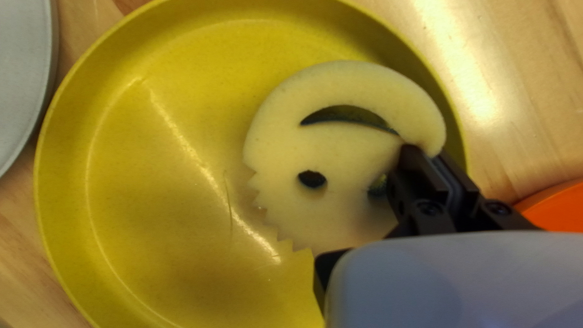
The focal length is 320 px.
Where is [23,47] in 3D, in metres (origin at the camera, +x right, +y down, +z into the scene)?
(-0.149, -0.068, 0.179)

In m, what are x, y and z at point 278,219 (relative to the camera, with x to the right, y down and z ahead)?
(-0.006, 0.026, 0.170)

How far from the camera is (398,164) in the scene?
0.495 ft

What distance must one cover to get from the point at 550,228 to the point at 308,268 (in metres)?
0.170

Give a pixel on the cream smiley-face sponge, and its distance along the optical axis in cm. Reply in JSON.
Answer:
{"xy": [340, 145], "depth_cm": 14.9}

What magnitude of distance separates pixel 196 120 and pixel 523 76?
0.666 ft

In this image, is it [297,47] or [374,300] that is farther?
[297,47]

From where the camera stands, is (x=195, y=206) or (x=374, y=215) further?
(x=195, y=206)

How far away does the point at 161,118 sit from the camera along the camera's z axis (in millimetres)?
192

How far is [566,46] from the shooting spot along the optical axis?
0.642 feet

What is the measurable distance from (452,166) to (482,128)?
10.1 cm

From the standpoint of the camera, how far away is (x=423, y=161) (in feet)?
0.433

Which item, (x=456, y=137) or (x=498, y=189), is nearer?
(x=456, y=137)

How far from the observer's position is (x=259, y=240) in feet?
0.707

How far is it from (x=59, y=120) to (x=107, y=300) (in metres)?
0.118

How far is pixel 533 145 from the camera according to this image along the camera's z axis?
211 millimetres

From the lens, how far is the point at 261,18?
0.179 metres

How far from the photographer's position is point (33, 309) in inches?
8.83
